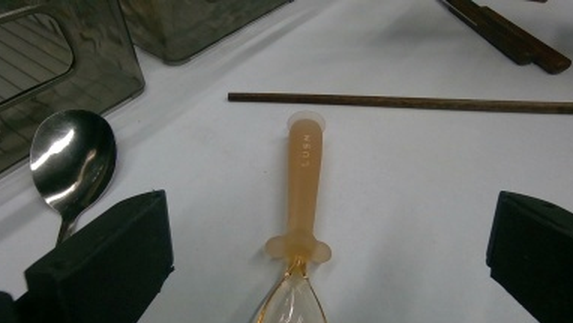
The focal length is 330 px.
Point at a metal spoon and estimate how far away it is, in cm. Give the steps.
Pixel: (72, 158)
Opposite edges: (56, 112), (91, 202)
Apparent span = √((91 − 56)² + (202 − 112)²) = 97 px
True span ≈ 4.7 cm
Distance = focal length × true span / apparent span = 330 × 4.7 / 97 = 16.0 cm
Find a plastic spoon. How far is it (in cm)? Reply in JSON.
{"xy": [303, 187], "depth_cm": 14.7}
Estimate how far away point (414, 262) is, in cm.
14.3
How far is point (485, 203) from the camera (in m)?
0.167
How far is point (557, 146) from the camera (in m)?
0.201
